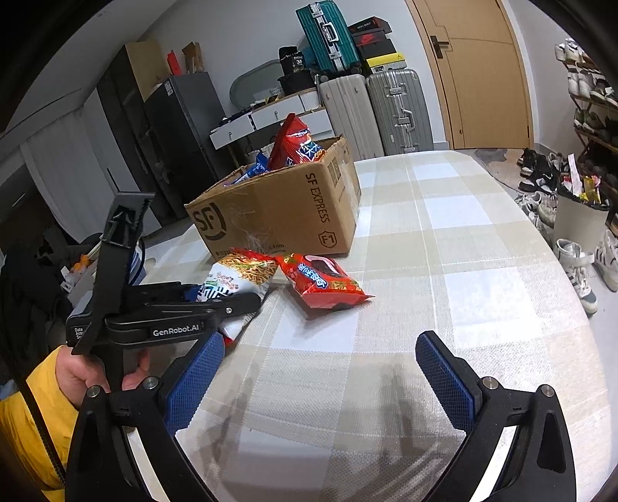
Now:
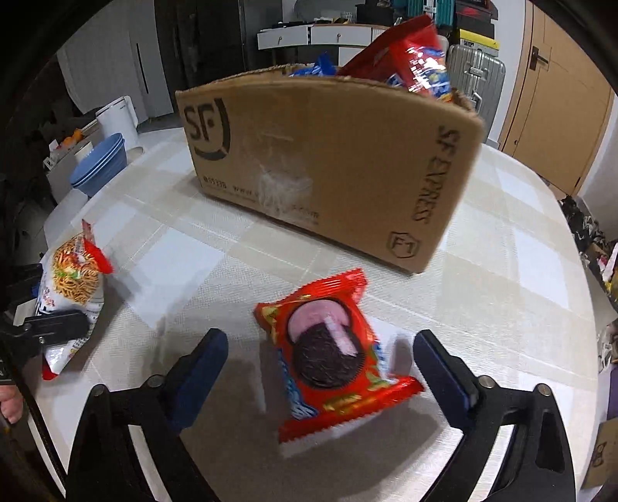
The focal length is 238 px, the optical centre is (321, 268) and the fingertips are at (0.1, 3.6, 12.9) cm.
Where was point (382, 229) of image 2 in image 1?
[313, 236]
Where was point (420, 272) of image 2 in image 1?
[348, 250]
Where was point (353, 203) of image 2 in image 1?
[294, 230]
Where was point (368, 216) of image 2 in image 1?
[303, 232]
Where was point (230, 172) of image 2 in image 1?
[230, 243]
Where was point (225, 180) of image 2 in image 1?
[229, 249]
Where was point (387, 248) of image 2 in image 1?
[322, 245]
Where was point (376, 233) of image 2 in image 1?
[312, 240]
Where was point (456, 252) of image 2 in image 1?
[378, 233]
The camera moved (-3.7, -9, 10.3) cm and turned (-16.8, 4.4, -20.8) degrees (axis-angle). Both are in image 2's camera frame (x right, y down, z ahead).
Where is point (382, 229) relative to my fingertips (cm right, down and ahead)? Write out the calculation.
Match in image 1: (313, 236)
Lens distortion: small
With the camera's turn undone = (313, 236) rotated by (16.8, -4.4, 20.8) degrees = (320, 157)
Shift in y = 157 - 229 = -72 px
Pixels from centre = 157 - 268 = -111 px
Depth = (focal length · move down - pixels from centre · move ahead) / shift = (238 · (-9) - (-111) · 10.3) / (-72) = (-2142 - (-1143.3)) / (-72) = -998.7 / (-72) = 13.9 cm
Right of the camera ≈ 3.7 cm
Down from the camera ≈ -2.4 cm
Offset = (right, down, depth) - fingertips = (3.7, -2.4, 13.9) - (0.1, 3.6, 12.9) = (3.6, -6.0, 1.0) cm
Between the fingers? no
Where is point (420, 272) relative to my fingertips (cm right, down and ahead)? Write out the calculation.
Match in image 1: (348, 250)
Lens distortion: small
With the camera's turn undone = (348, 250) rotated by (16.8, -4.4, 20.8) degrees = (349, 186)
Shift in y = 186 - 272 = -86 px
Pixels from centre = 186 - 268 = -82 px
Depth = (focal length · move down - pixels from centre · move ahead) / shift = (238 · (-9) - (-82) · 10.3) / (-86) = (-2142 - (-844.6)) / (-86) = -1297.4 / (-86) = 15.1 cm
Right of the camera ≈ 6.7 cm
Down from the camera ≈ 0.2 cm
Offset = (right, down, depth) - fingertips = (6.7, 0.2, 15.1) - (0.1, 3.6, 12.9) = (6.6, -3.4, 2.2) cm
Between the fingers? no
